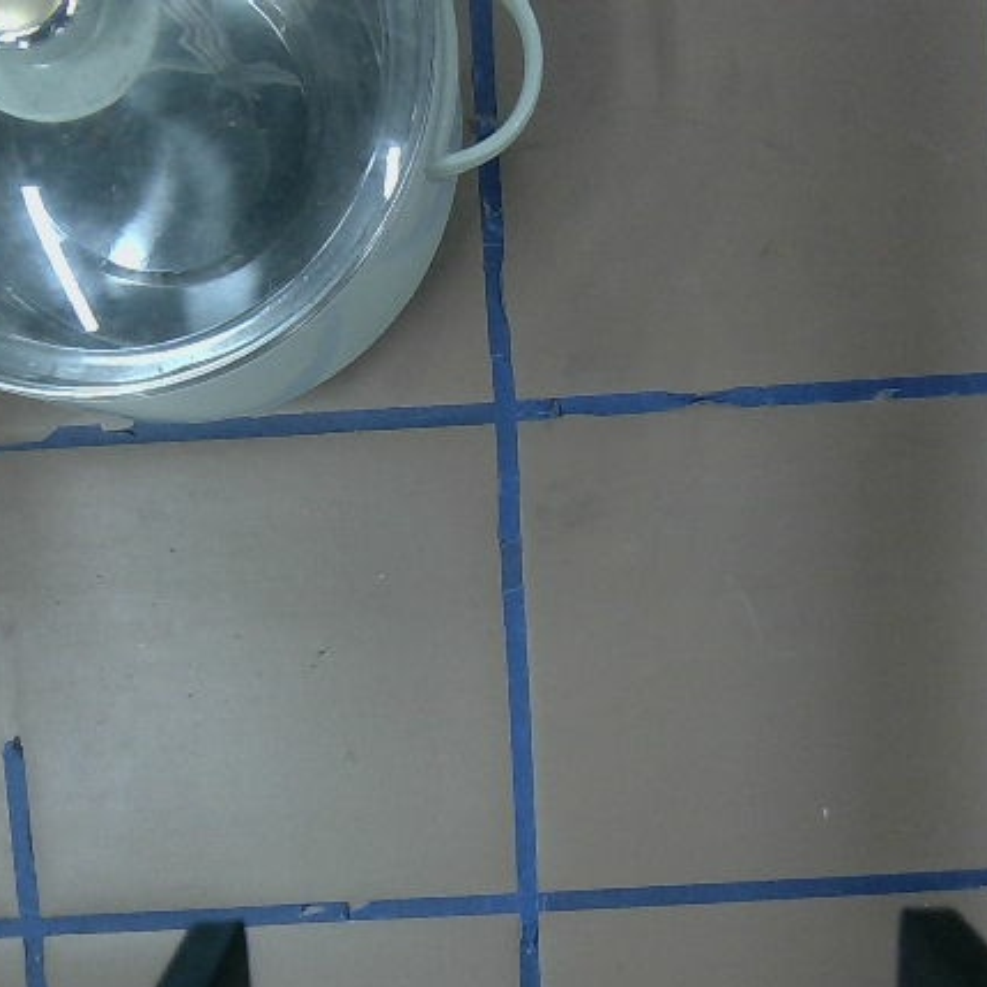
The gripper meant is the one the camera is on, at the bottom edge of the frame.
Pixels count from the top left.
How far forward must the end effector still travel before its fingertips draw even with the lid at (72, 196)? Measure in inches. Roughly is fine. 12
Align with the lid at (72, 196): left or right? left
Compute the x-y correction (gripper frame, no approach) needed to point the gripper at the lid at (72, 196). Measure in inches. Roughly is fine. 7 to the left; 7 up
